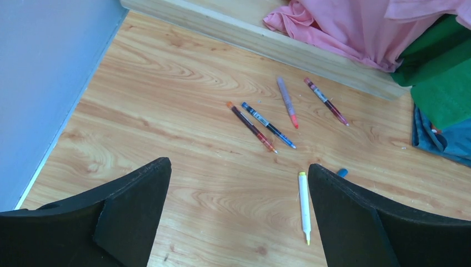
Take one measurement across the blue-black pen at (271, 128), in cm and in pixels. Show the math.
Real span ≈ 12.1 cm
Opposite edges: (242, 103), (295, 148)
Span in the image = sqrt((295 - 242)^2 + (148 - 103)^2) = 70 px
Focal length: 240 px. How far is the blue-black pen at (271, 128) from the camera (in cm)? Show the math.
Distance from the camera = focal length * real span / span in the image = 240 * 12.1 / 70 = 41.5 cm
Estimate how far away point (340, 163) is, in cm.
42.3
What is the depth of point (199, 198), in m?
0.37
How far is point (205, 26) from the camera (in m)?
0.45
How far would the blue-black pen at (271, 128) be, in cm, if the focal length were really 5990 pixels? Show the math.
Distance from the camera = focal length * real span / span in the image = 5990 * 12.1 / 70 = 1035.4 cm
